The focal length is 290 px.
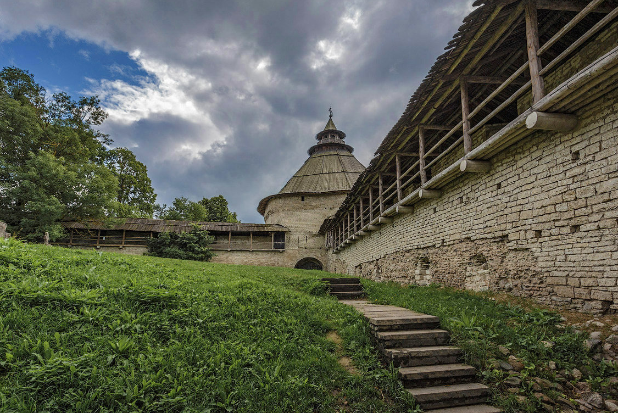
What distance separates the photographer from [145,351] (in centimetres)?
318

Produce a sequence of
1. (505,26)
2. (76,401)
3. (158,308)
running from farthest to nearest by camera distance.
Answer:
(505,26), (158,308), (76,401)

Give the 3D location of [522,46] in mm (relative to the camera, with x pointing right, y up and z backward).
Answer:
(4518, 3371, -6000)

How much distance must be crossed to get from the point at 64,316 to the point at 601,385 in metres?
6.16

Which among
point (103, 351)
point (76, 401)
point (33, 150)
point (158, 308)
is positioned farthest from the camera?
point (33, 150)

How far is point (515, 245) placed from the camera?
216 inches

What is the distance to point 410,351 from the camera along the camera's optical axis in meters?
3.63

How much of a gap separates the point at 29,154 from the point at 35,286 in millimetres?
17055

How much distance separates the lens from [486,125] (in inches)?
274

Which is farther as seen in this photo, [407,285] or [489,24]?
[407,285]

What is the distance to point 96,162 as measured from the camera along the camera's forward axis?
74.8 feet

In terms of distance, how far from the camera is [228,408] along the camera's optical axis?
2635 millimetres

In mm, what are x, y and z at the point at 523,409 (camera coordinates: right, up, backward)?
(2222, -2111, -2899)

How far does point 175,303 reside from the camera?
4382mm

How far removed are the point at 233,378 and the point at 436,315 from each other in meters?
3.37

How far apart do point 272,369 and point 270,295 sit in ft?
8.69

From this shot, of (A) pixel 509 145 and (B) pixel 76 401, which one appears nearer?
(B) pixel 76 401

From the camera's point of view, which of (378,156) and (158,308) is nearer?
(158,308)

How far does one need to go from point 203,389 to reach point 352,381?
162 cm

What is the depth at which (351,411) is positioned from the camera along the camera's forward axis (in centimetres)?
292

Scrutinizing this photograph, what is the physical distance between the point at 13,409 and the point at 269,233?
23748 millimetres

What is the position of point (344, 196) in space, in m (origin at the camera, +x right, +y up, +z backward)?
(3.32, 0.87, -26.74)

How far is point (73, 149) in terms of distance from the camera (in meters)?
19.1
